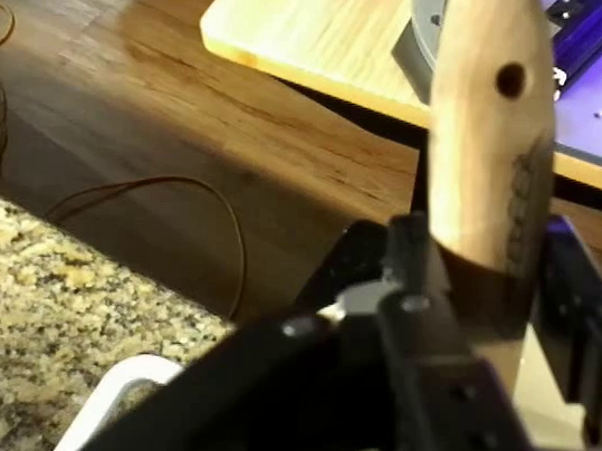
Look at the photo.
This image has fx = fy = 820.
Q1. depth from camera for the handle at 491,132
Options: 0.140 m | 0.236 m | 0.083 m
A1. 0.140 m

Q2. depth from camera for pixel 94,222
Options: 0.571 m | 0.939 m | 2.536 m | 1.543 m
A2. 1.543 m

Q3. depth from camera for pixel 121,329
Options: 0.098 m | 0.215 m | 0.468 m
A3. 0.468 m

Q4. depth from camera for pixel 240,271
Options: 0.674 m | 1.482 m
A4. 1.482 m

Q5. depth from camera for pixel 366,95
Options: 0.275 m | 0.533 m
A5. 0.533 m

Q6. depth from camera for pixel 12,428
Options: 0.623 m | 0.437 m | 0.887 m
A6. 0.437 m

